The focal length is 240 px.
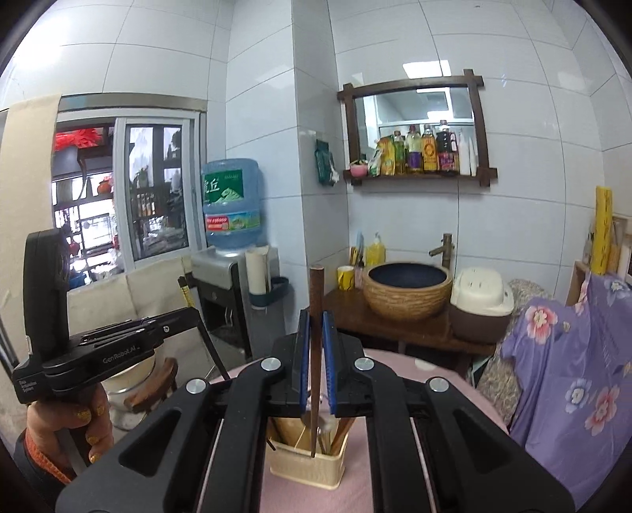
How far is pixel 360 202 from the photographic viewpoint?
4.124ft

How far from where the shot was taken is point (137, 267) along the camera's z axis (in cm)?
86.5

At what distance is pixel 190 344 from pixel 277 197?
2.821ft

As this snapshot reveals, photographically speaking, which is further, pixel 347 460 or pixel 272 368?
pixel 347 460

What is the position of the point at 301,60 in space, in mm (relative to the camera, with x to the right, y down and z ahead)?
(-64, -906, 858)

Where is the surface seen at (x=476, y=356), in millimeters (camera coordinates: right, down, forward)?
(576, 361, 675)

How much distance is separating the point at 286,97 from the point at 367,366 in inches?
43.23

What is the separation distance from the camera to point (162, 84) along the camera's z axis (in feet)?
2.540

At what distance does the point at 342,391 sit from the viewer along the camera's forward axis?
70 millimetres

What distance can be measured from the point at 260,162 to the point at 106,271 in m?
0.871

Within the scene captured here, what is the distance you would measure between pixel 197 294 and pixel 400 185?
114.2cm

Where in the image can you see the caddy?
[306,465]

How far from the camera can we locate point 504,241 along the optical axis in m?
0.881

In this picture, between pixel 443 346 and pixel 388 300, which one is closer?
pixel 443 346

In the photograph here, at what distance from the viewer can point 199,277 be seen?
3.365 ft

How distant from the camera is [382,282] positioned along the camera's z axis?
104.5cm

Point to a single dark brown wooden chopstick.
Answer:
[316, 299]

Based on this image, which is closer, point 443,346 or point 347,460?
point 347,460

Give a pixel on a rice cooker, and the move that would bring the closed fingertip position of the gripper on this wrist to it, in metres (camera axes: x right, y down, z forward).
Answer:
(481, 304), offset (0.492, 0.108, 0.459)

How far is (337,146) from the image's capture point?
1.163 m

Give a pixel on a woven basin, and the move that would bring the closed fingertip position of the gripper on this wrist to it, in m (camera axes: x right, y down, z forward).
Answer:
(407, 292), offset (0.313, 0.090, 0.657)
